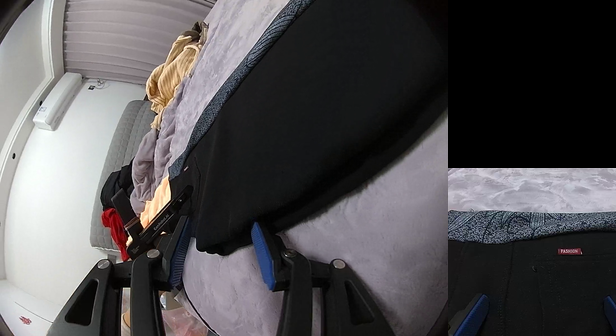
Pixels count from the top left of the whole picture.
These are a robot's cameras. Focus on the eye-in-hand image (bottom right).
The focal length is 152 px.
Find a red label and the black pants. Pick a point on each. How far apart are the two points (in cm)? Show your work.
Red label: pixel (569, 251), depth ≈ 13.1 cm
Black pants: pixel (594, 294), depth ≈ 10.7 cm
Difference in the image plane ≈ 3.7 cm
Depth difference = 13.1 - 10.7 = 2.4 cm
Distance = sqrt(difference in the image plane^2 + depth difference^2) = sqrt(3.7^2 + 2.4^2) = 4.4 cm
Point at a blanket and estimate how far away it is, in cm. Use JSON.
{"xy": [557, 177], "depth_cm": 26.4}
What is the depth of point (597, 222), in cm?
14.9
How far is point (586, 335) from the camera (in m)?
0.088
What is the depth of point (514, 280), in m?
0.113
